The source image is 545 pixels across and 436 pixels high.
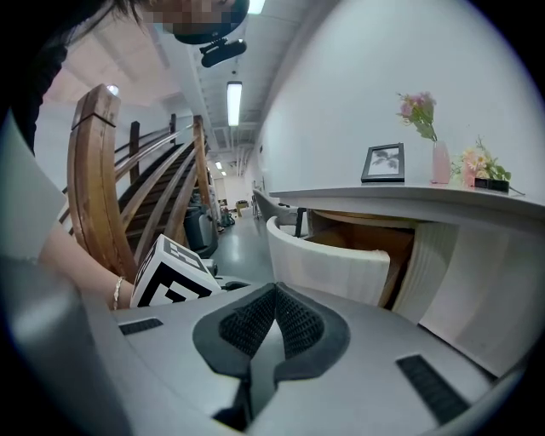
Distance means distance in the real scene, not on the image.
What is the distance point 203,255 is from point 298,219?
143.3cm

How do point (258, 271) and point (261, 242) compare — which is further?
point (261, 242)

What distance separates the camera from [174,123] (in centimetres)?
314.7

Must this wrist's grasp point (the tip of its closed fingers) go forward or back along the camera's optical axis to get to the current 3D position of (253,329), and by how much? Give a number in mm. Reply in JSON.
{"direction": "back", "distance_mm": 31}

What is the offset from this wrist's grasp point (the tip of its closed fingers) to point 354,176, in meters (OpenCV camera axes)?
(0.514, -0.318, 0.625)

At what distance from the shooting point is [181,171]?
1184 mm

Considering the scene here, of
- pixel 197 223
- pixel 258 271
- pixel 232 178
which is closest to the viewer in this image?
pixel 258 271

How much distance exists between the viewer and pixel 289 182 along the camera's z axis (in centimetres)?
172.6

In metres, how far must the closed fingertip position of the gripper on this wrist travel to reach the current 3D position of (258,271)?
1.34

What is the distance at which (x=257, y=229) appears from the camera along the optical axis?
2.86 meters

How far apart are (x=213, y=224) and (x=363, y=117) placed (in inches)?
87.98

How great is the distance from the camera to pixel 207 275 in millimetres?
115

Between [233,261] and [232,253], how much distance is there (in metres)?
0.25

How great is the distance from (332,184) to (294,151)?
29.35 inches

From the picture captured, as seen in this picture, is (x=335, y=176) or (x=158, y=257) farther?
(x=335, y=176)

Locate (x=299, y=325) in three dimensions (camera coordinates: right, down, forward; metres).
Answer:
(0.017, 0.076, 0.074)

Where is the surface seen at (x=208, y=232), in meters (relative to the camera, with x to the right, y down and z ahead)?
(-0.977, 0.217, 1.735)

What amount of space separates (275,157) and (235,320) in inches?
90.34

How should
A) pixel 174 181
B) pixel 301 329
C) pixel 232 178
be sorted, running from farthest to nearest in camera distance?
pixel 232 178 > pixel 174 181 > pixel 301 329

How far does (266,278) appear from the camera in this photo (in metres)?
1.19

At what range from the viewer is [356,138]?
637 millimetres

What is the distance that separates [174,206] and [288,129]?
161.9 cm

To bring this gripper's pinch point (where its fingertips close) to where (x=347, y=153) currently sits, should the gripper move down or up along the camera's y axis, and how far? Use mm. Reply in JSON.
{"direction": "up", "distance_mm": 480}

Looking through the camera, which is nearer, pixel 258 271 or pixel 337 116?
pixel 337 116

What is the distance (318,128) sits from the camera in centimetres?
92.7

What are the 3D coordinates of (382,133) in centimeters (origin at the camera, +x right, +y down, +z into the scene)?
(54.6, -43.3, 47.2)

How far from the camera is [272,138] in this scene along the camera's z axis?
2006 mm
